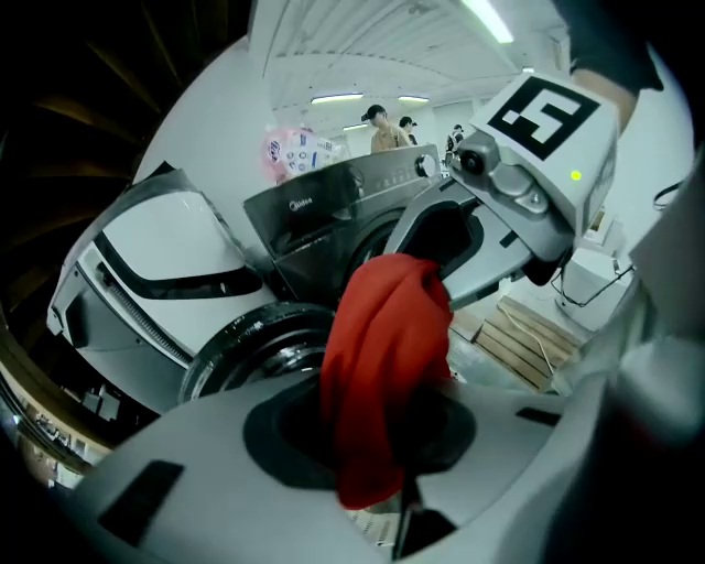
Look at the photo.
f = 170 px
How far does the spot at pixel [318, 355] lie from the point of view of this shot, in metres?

0.32 metres

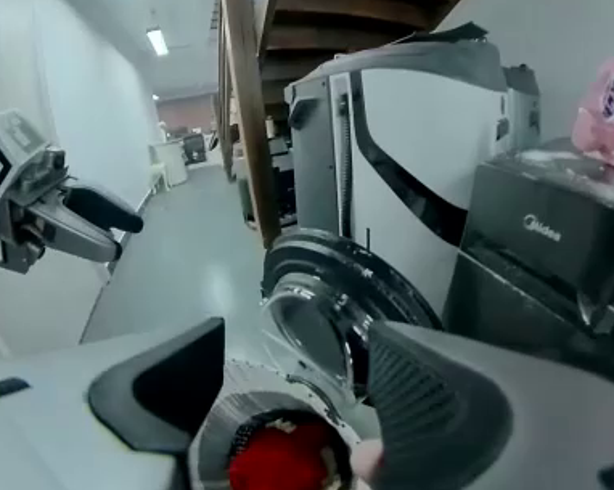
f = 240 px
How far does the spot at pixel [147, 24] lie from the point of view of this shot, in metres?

2.21 metres

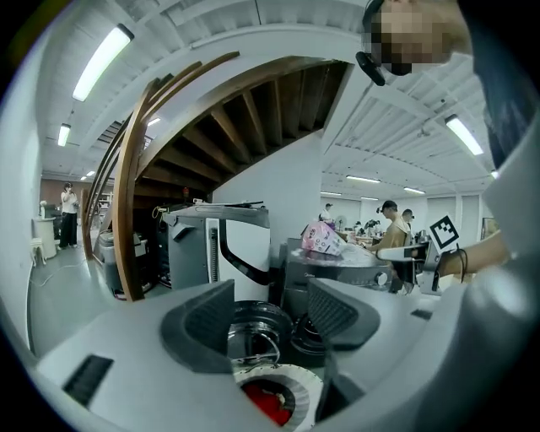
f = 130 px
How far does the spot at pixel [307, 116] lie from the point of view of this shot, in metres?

1.41 metres

